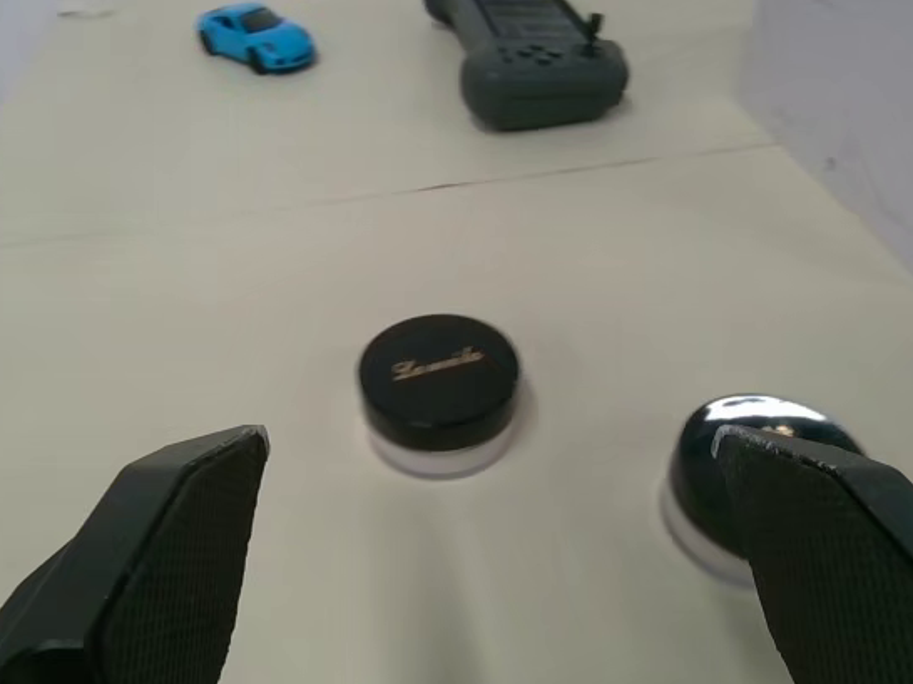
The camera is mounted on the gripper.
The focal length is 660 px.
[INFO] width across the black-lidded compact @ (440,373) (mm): 49
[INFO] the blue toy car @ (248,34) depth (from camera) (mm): 440
